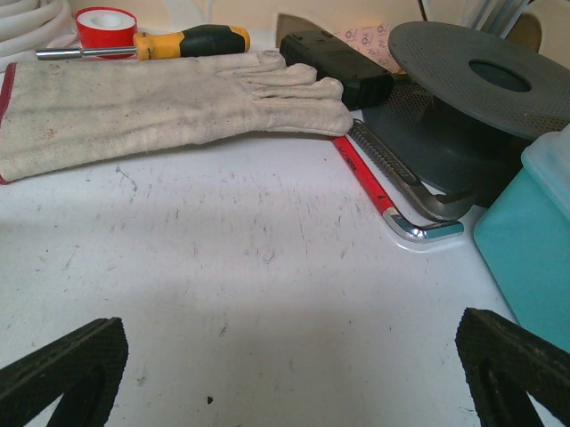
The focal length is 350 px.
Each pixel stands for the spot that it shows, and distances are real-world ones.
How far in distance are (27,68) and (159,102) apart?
10.9cm

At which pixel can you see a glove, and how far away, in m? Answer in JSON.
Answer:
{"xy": [160, 102], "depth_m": 0.239}

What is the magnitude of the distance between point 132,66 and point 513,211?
0.953 feet

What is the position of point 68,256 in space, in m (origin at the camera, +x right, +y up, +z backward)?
(-0.110, -0.023, -0.177)

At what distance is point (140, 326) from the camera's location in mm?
161

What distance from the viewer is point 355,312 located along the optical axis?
0.188 metres

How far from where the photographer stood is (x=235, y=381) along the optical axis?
154mm

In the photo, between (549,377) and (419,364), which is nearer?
(549,377)

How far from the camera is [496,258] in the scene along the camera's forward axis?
214 millimetres

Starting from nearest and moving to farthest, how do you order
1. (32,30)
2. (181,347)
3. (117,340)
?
1. (117,340)
2. (181,347)
3. (32,30)

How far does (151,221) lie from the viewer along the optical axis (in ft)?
0.658

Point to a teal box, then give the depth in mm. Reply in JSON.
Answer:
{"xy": [535, 240], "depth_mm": 186}

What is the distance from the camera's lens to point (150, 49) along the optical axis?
0.953ft

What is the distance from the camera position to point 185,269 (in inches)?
7.29

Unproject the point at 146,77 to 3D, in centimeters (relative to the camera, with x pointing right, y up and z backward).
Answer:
(-10.6, 10.5, -26.9)

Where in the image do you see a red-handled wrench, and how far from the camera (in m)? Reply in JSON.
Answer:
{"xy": [369, 182], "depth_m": 0.251}

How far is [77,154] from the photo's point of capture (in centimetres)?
20.3

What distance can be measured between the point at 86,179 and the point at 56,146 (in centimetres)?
2.5

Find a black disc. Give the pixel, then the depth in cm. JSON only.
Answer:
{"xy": [472, 72], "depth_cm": 25.8}

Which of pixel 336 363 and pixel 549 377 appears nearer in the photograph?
pixel 549 377

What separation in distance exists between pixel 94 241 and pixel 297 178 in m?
0.136
